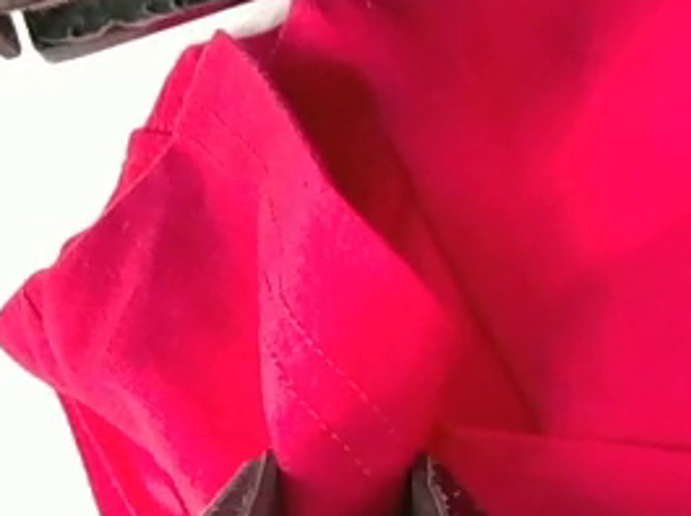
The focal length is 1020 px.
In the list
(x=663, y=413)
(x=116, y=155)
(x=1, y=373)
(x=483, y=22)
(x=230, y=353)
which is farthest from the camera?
(x=1, y=373)

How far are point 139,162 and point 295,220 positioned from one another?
76 mm

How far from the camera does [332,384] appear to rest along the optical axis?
5.60 inches

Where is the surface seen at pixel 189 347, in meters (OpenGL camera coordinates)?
(-0.030, -0.017, -0.195)

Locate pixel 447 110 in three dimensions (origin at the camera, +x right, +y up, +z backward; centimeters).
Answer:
(1.7, 2.4, -17.2)

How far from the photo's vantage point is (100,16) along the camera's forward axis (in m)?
0.160

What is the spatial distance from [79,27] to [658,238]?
0.092 m

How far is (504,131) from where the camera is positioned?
16.4 cm

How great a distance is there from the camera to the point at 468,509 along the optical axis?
0.121m

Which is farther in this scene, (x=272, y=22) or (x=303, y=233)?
(x=272, y=22)

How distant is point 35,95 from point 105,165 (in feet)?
0.135

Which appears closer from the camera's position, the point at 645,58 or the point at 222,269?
the point at 645,58

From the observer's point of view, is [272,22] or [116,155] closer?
[272,22]

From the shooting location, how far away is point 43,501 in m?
0.273

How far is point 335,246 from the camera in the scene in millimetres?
151

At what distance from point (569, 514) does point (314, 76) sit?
9.1cm

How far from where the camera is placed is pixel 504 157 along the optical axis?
0.163 metres

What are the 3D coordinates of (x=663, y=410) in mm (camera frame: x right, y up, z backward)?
(45, -22, -141)

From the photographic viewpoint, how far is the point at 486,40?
168mm

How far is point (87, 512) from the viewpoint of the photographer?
0.257 metres

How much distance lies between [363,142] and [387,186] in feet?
0.034

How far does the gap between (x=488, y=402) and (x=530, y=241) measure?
26mm

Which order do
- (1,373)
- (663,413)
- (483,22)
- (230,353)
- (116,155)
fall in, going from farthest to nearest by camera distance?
(1,373) > (116,155) > (230,353) > (483,22) > (663,413)
